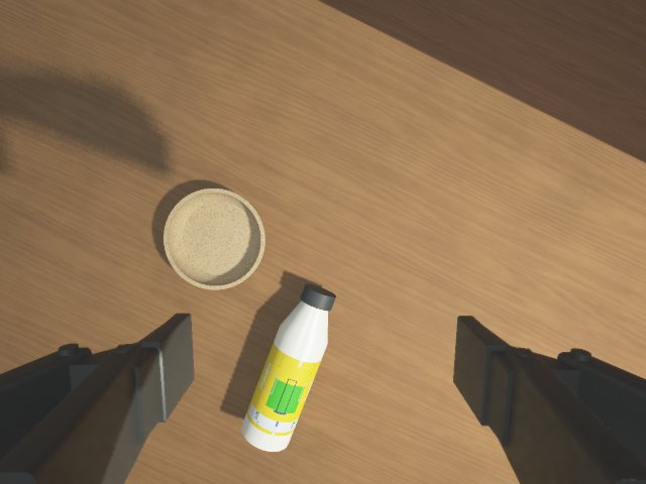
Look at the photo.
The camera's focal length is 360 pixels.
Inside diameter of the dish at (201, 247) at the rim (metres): 0.084
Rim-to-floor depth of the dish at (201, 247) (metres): 0.016
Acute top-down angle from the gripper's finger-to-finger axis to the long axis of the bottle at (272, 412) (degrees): 70
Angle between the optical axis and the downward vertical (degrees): 4
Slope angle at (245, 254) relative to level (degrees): 1
